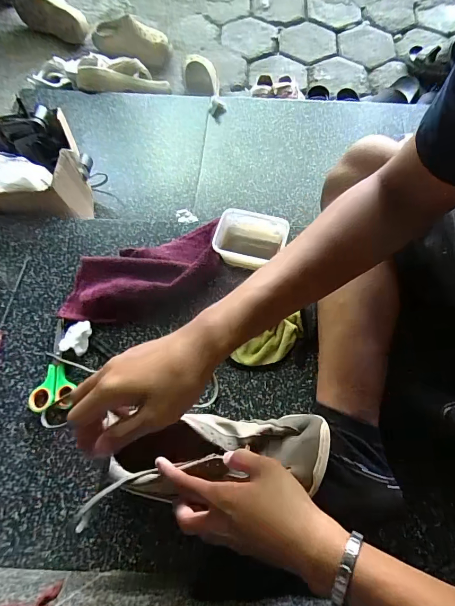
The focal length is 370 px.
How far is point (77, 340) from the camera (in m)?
0.527
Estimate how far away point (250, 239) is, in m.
0.551
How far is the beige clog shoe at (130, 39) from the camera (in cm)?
118.3
